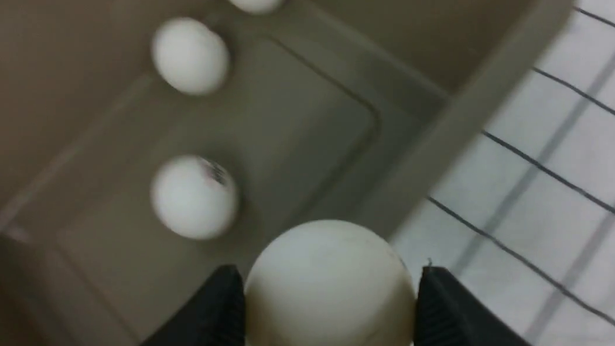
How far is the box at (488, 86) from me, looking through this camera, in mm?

approximately 176 mm

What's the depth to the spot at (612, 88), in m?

approximately 0.280 m

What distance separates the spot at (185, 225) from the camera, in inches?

approximately 9.9 in

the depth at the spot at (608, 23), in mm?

approximately 304 mm

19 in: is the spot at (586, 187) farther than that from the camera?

no

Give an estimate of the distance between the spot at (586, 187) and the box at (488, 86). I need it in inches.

approximately 4.4 in

